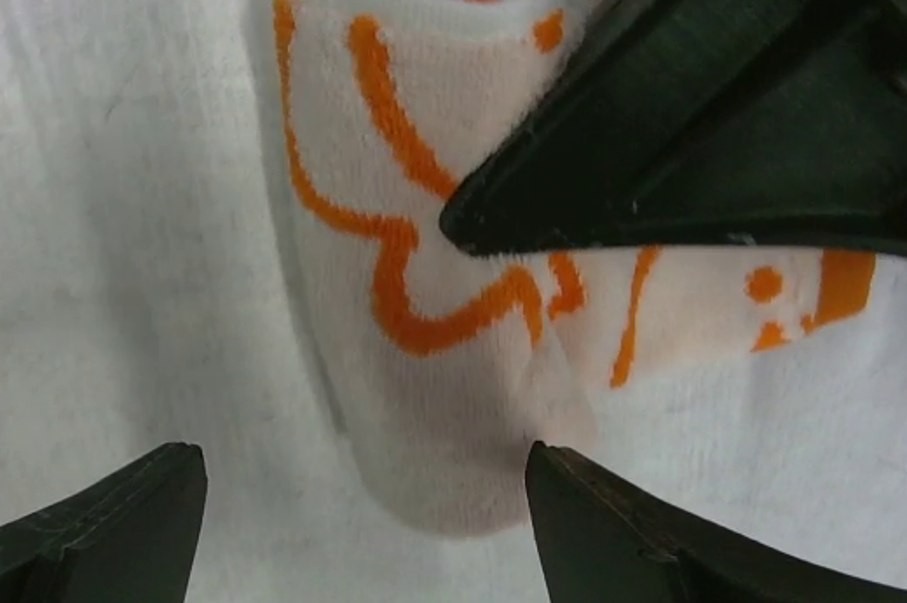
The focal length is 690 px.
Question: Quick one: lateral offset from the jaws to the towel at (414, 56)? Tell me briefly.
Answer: Close to 1.2cm right.

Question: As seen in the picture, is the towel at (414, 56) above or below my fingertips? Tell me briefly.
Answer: The towel at (414, 56) appears above the fingertips in the picture.

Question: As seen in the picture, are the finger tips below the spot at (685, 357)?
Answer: Yes.

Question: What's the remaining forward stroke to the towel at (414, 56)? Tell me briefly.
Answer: Looks like 4.4cm.

